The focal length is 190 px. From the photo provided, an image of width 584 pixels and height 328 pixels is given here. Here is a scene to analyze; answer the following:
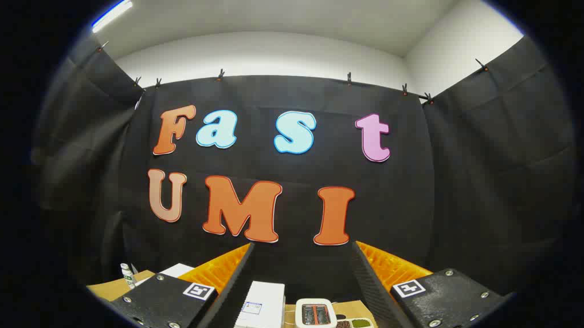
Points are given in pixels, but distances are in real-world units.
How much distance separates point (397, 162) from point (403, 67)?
215.8cm

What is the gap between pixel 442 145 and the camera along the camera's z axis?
0.801m

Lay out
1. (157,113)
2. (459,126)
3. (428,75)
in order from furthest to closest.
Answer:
(428,75), (157,113), (459,126)

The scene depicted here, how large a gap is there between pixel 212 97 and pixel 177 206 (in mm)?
689

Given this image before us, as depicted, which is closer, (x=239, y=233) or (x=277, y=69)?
(x=239, y=233)

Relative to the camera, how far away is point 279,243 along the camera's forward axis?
2.385 feet

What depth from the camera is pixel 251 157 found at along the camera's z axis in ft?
2.707

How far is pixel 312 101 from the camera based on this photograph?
0.905 m

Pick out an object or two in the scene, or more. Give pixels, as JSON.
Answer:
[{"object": "white microwave", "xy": [261, 315]}, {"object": "white toaster", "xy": [315, 320]}, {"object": "small bottle", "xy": [127, 275]}]

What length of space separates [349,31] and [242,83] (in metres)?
2.014

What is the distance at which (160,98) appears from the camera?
3.152 ft

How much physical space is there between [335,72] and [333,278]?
2.110 metres

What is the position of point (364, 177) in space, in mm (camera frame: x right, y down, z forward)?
(324, 70, 792)

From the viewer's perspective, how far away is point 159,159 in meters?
0.854

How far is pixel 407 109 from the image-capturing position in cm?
91.4

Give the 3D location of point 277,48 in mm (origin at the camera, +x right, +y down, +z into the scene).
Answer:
(-199, -1560, 1820)

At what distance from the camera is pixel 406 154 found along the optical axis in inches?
32.49

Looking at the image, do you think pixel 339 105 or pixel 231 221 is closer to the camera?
pixel 231 221
